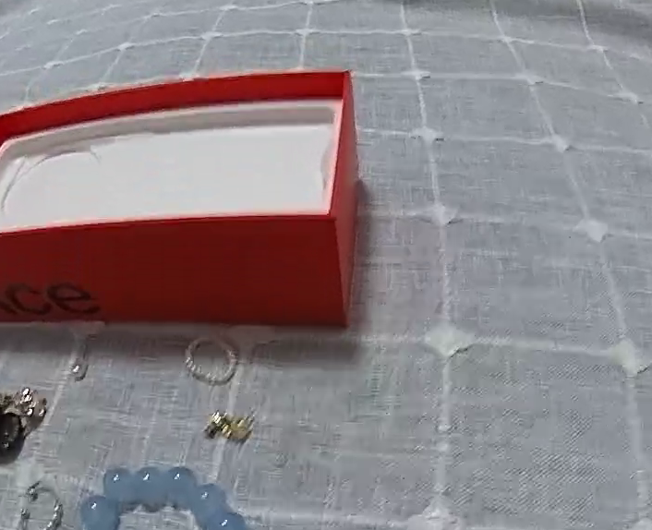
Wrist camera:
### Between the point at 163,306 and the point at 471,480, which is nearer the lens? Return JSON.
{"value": "point at 471,480"}

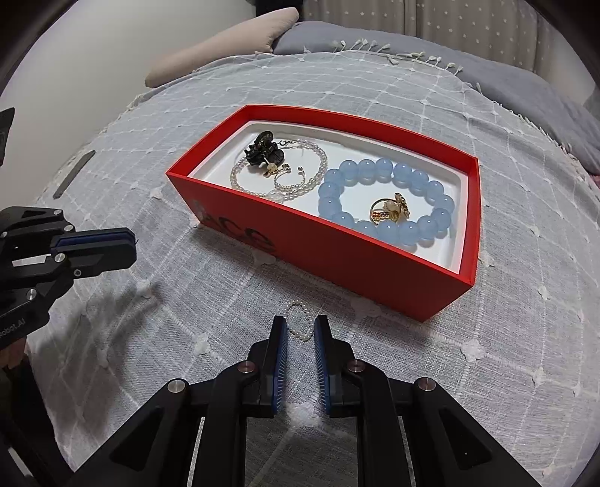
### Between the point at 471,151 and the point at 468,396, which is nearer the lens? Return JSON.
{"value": "point at 468,396"}

